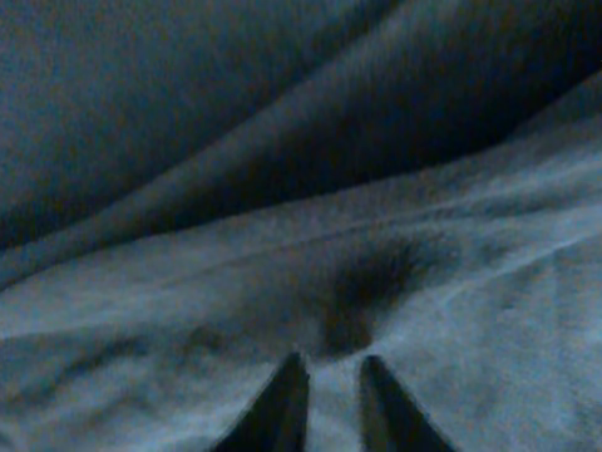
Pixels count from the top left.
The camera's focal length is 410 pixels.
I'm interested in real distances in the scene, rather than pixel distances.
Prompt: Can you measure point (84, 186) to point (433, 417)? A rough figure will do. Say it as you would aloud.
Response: One hundred thirty-three millimetres.

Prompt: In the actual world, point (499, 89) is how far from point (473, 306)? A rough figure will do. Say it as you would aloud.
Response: Fifty-nine millimetres.

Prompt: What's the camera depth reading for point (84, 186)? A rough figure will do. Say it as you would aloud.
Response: One hundred thirty-five millimetres.

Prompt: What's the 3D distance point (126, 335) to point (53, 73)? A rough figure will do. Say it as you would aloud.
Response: Eighty-five millimetres.

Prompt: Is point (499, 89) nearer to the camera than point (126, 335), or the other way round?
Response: Point (499, 89).

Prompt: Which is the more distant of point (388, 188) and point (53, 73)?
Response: Point (53, 73).

